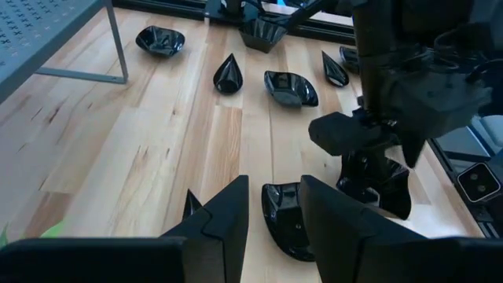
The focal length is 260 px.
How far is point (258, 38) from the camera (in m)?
0.529
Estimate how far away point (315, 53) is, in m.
0.580
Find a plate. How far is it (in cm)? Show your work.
Pixel: (287, 228)
Edges: (278, 184), (292, 257)
Size in pixels = √((292 - 278)² + (257 - 184)²) = 74 px
True size ≈ 7.8 cm
Distance = focal length · true size / size in pixels = 260 · 7.8 / 74 = 27.4 cm
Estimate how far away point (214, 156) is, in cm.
33.8
